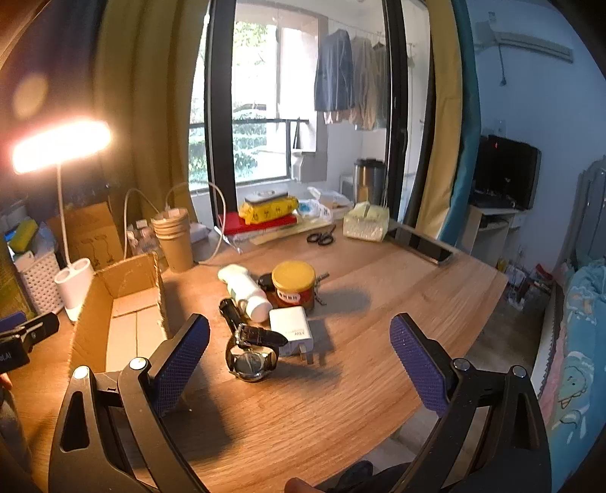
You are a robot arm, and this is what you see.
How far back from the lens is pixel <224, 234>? 51.6 centimeters
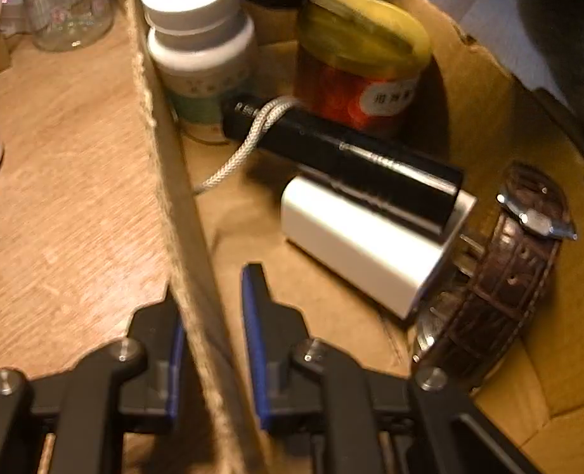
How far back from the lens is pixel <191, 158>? 16.2 centimeters
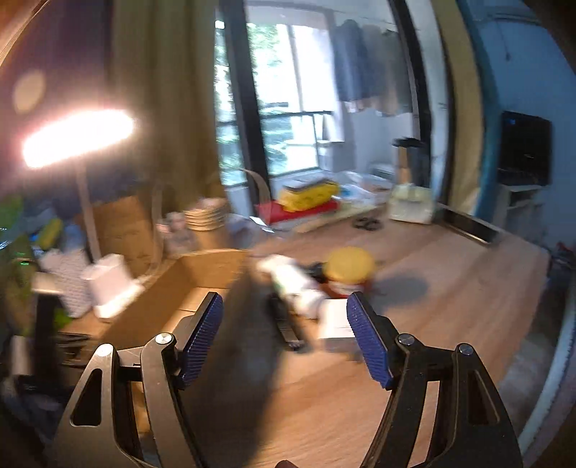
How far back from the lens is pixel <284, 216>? 48.0 centimeters
